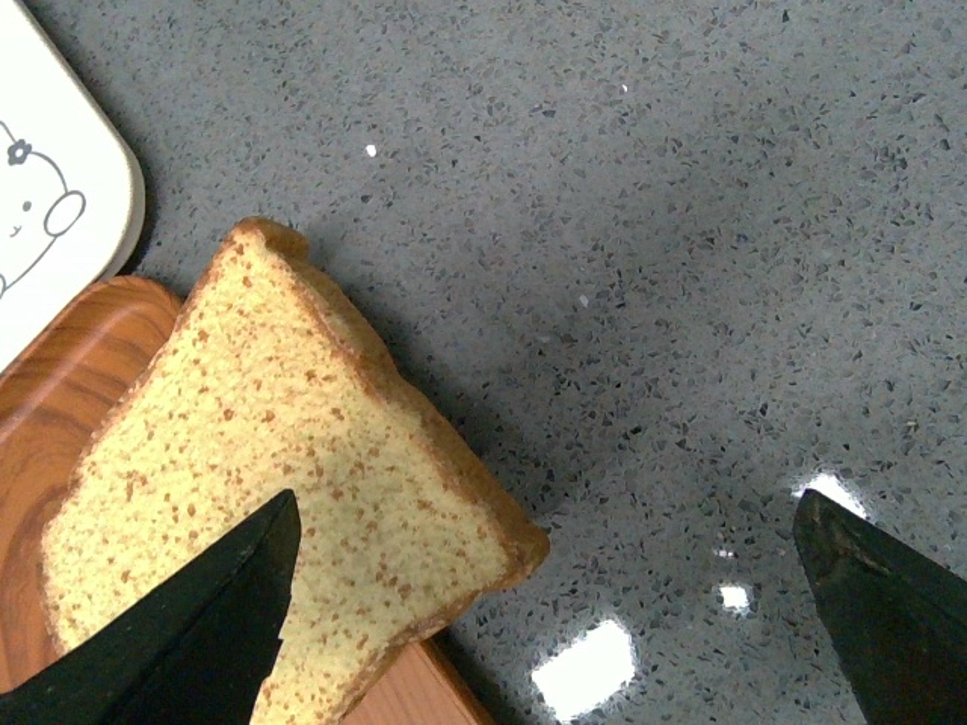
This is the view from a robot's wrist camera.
| lateral correction for the bottom bread slice | left |
| jaw tips to the bottom bread slice forward along the gripper's axis (cm) | 5.4 |
